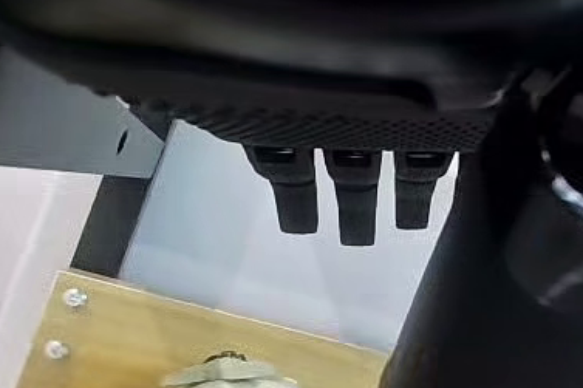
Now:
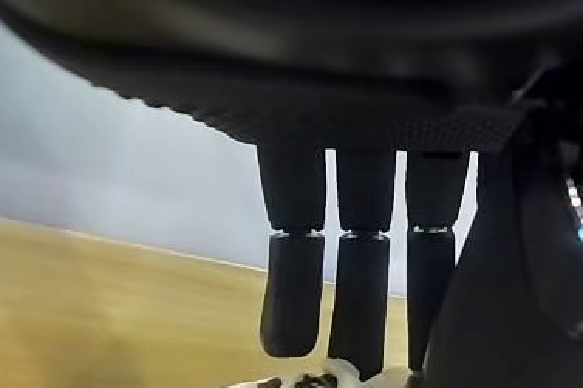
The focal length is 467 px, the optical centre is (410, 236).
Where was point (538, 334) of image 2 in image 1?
on the gripper
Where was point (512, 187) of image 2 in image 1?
on the gripper
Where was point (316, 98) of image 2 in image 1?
on the gripper
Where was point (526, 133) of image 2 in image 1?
on the gripper
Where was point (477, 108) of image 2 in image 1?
on the gripper
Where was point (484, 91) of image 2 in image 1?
on the gripper
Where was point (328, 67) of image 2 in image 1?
on the gripper
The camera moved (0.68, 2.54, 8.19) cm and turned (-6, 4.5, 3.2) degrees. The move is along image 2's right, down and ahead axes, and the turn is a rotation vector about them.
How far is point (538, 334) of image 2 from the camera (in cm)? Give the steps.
Match in image 1: it moves with the camera, so can't triangulate
Depth ≈ 5.5 cm
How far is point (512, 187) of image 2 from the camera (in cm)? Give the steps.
Match in image 1: it moves with the camera, so can't triangulate
Depth ≈ 5.7 cm
